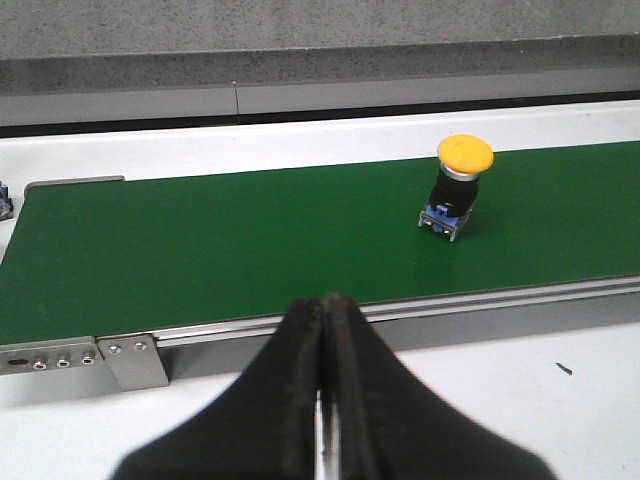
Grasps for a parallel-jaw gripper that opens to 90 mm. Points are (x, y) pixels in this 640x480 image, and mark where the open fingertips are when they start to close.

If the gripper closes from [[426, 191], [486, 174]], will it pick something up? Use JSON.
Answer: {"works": true}

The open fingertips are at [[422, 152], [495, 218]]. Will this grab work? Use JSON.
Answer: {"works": true}

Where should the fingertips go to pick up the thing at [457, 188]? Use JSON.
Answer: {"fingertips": [[416, 172], [498, 194]]}

